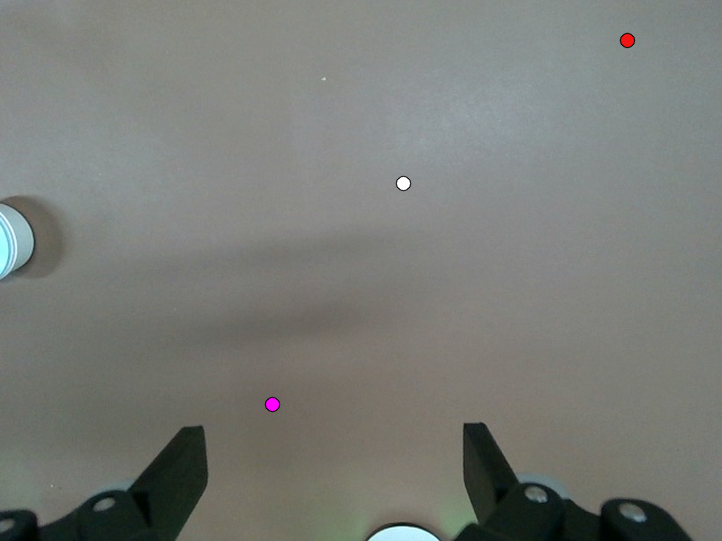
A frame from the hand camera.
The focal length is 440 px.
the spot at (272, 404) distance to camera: 670 mm
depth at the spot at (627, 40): 523 mm
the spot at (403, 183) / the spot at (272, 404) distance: 385 mm
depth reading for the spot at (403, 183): 583 mm
